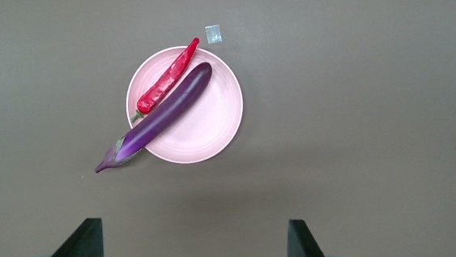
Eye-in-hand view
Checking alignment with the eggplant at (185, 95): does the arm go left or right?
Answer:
Left
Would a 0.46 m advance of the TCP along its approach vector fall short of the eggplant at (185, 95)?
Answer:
No
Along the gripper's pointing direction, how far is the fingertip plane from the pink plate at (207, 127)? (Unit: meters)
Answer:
About 0.381 m
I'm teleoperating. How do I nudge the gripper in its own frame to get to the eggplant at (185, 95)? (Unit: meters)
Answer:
Left: 0.039 m, up: 0.052 m, forward: 0.344 m
